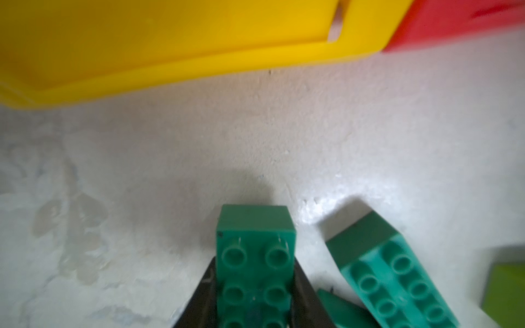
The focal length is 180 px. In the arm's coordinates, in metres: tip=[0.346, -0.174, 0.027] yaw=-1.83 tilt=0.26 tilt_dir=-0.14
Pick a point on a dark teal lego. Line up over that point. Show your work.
Dark teal lego: pixel (256, 230)
Spot straight below the gripper: (250, 264)
Offset right in the picture ≈ 0.003 m
Offset up in the picture ≈ 0.029 m
Picture right, in the arm's axes = (cos(yaw), sin(yaw)) = (cos(-1.83), sin(-1.83)) = (-0.256, -0.967)
Picture up, in the arm's axes = (-sin(yaw), cos(yaw)) = (0.967, -0.256)
Move = offset right · picture right + offset up · picture up = 0.003 · (-0.256, -0.967) + 0.029 · (0.967, -0.256) = (0.027, -0.010) m
New position = tip + move = (0.346, -0.174) + (0.027, -0.010) = (0.373, -0.184) m
Length of the move = √(0.027² + (-0.010)²) = 0.029 m
Already lined up (within 0.02 m)? 0.029 ≥ 0.02, so no
